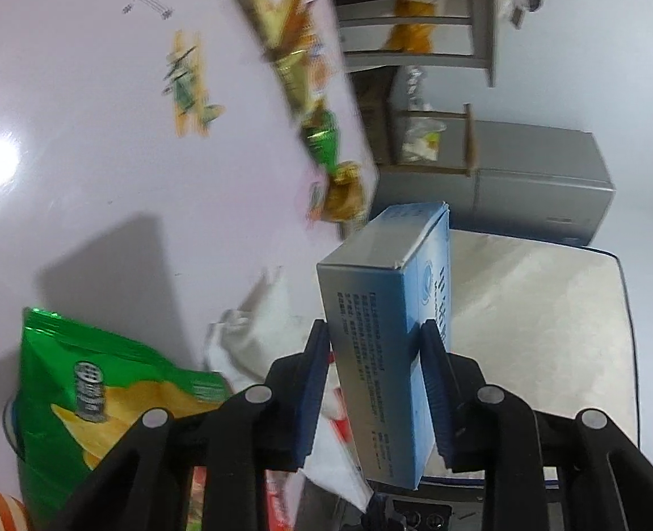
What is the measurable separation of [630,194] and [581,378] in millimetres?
1775

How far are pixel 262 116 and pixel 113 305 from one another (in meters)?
0.192

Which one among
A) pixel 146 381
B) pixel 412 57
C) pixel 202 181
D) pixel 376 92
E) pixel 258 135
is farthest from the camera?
pixel 376 92

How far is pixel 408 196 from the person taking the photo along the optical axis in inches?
84.33

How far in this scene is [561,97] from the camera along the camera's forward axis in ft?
5.745

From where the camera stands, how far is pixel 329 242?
0.462 m

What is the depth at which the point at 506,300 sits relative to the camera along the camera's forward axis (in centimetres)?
176.9

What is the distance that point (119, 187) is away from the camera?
0.151 meters

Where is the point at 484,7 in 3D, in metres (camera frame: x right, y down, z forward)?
(0.369, -0.639, 0.617)

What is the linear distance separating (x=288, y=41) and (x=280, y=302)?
0.230 metres

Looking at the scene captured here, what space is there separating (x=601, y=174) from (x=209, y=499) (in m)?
2.380

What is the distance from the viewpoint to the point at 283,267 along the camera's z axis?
33.8 centimetres

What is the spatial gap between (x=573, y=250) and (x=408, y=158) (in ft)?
4.130

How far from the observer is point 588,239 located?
6.187 ft

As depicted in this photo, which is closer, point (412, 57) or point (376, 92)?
point (412, 57)

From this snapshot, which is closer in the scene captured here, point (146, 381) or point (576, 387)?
point (146, 381)

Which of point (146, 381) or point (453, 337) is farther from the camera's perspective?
point (453, 337)

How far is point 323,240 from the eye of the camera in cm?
43.6

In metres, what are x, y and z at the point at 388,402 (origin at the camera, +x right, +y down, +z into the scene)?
(0.022, 0.052, 0.122)

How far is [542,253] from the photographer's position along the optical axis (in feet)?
6.173

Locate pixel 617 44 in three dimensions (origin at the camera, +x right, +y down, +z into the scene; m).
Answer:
(1.759, -1.377, 1.244)

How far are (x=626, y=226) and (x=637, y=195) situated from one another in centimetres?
34.4

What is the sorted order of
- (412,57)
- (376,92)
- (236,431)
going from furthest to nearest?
(376,92)
(412,57)
(236,431)
